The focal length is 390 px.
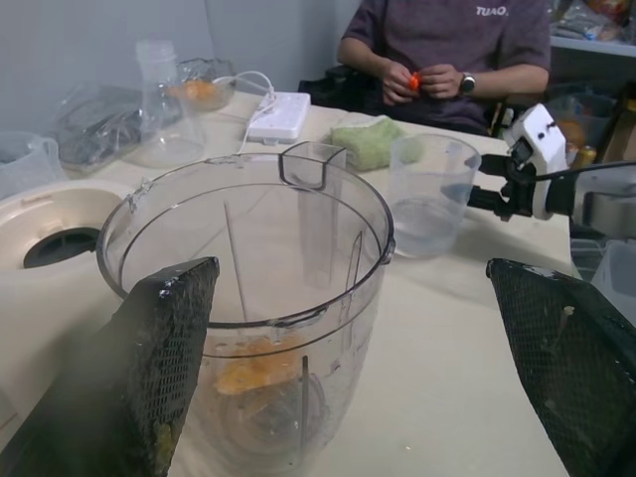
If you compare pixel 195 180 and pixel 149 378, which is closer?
pixel 149 378

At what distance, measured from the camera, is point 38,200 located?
9.91 inches

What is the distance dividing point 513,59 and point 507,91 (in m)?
0.100

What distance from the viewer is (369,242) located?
19.7 centimetres

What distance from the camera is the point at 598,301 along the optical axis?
0.068 metres

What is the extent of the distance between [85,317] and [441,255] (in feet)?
1.114

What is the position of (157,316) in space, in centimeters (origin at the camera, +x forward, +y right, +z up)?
(6.5, -2.6, -1.3)

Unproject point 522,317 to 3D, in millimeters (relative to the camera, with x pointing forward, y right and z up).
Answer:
(83, 45, -17)

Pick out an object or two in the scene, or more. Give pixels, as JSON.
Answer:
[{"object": "person", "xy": [447, 50]}]

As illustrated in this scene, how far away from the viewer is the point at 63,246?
242 mm

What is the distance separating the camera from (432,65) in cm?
108.8

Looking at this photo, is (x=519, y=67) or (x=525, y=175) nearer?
(x=525, y=175)

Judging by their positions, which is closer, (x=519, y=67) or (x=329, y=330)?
(x=329, y=330)

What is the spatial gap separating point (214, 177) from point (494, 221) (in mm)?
375

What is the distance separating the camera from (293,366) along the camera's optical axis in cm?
15.3

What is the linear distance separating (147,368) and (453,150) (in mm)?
412

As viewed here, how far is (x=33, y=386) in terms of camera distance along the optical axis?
0.223 metres

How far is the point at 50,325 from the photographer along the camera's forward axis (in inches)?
7.94
